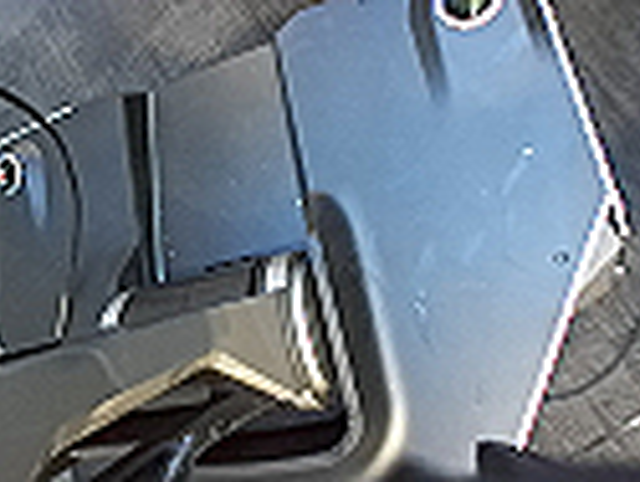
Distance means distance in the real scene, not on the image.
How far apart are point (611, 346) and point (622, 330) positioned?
0.022 m

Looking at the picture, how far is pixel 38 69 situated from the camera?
0.780 meters

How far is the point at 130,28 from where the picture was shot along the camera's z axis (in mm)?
738

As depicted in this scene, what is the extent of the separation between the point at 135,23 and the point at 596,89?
693mm

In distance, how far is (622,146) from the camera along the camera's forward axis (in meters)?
0.585

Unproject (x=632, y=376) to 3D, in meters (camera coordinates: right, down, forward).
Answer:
(0.377, 0.166, 0.592)

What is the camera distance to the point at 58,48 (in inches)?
30.30

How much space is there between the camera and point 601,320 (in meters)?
0.594

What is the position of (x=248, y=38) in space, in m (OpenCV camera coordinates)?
(-0.113, -0.318, 0.696)

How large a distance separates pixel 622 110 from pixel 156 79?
2.181 ft

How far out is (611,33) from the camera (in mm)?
591

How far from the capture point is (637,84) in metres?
0.583

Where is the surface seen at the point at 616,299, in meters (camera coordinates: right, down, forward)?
(0.359, 0.072, 0.591)

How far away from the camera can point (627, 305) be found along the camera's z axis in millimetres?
588

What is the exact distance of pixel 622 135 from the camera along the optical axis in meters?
0.586

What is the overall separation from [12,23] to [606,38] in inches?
38.28
